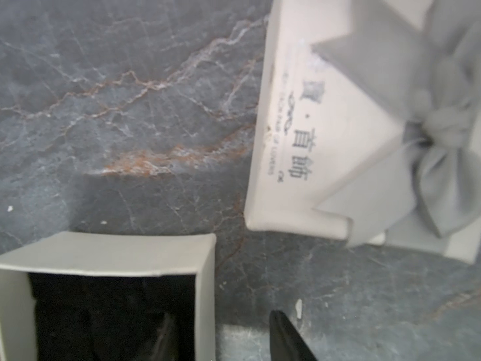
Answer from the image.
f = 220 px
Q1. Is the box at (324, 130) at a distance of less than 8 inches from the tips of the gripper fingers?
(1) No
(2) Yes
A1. (2)

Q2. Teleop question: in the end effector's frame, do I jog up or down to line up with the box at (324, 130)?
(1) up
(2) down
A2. (1)

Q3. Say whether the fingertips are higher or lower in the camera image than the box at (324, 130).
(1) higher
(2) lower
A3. (2)

